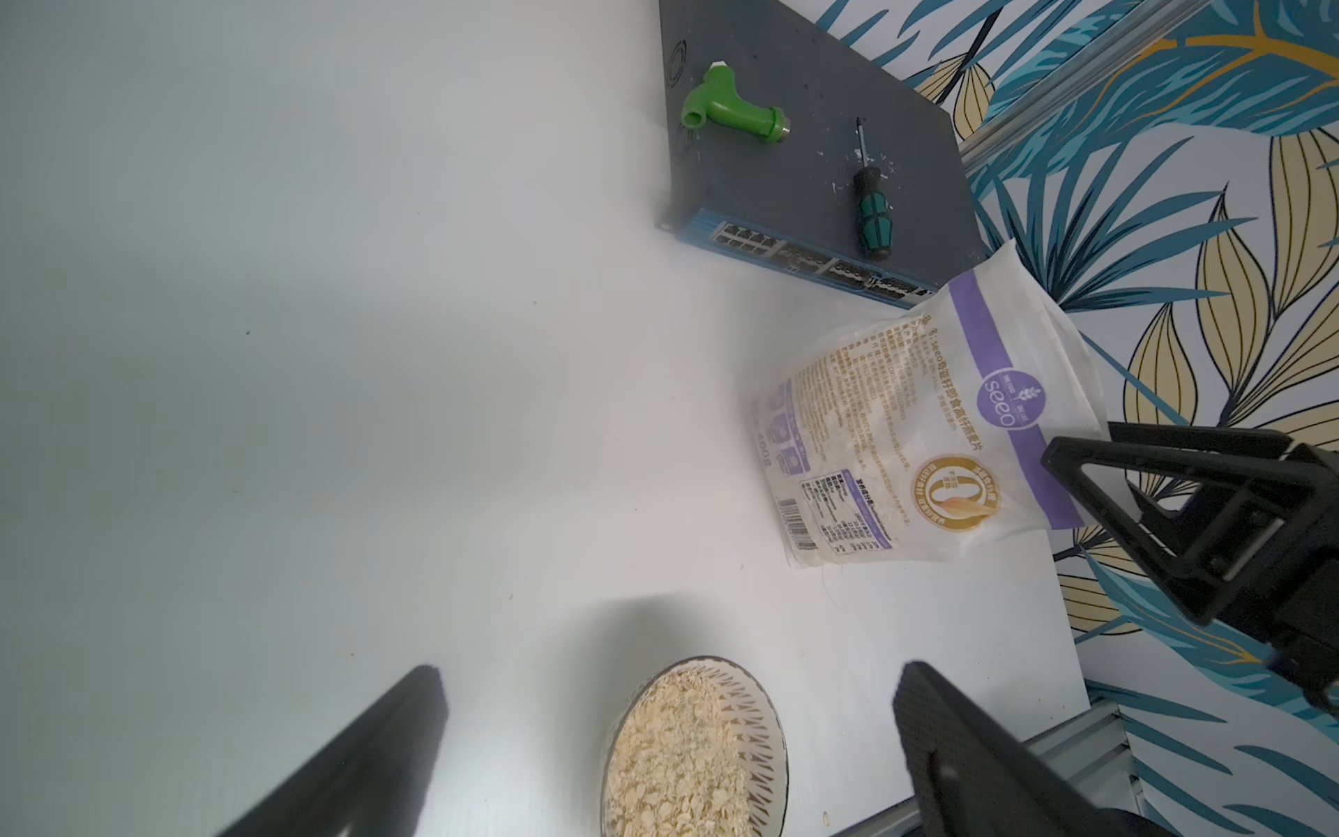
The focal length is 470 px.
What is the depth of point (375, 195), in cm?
29.4
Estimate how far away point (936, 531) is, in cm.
29.2
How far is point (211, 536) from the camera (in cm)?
21.9
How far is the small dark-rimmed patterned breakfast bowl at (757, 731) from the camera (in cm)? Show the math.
Actual span ≈ 10.3 cm
Opposite edges: (609, 746), (785, 746)
Span in pixels = 785 - 609 = 176 px
Depth = focal length * actual span / span in pixels = 470 * 10.3 / 176 = 27.5 cm
